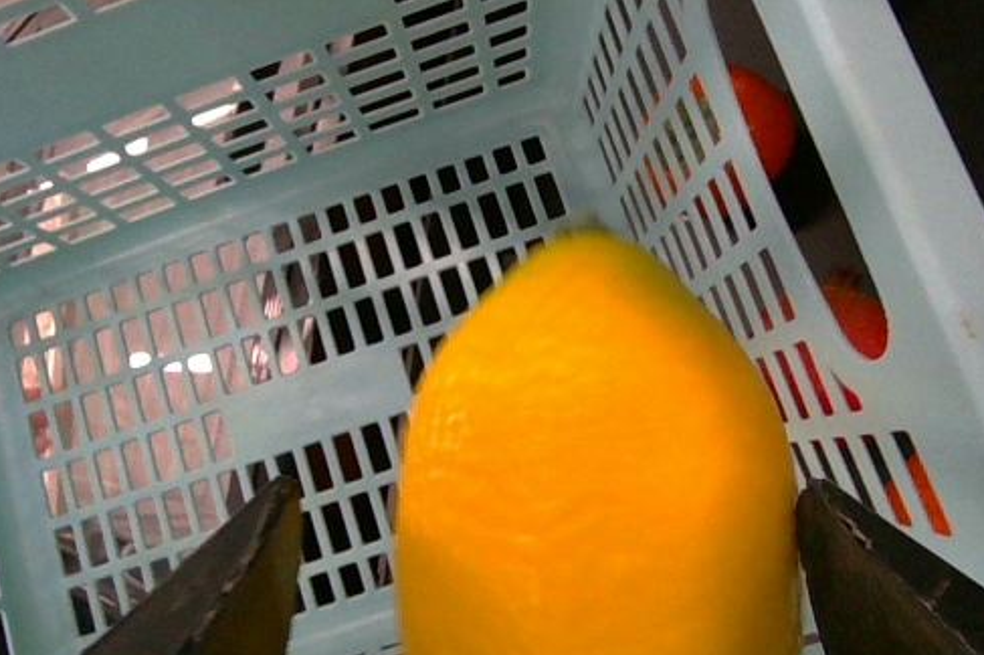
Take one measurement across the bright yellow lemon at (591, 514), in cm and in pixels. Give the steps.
Physical span ~ 4.8 cm
Opposite edges: (397, 514), (793, 514)
Span in the image = 793 - 397 = 396 px
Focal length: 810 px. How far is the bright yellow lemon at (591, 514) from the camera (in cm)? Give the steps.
Depth = focal length * physical span / span in the image = 810 * 4.8 / 396 = 9.8 cm
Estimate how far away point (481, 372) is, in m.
0.10
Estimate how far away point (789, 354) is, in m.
0.25
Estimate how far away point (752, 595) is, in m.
0.09
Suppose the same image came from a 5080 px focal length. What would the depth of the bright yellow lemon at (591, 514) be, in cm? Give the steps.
Depth = focal length * physical span / span in the image = 5080 * 4.8 / 396 = 61.6 cm
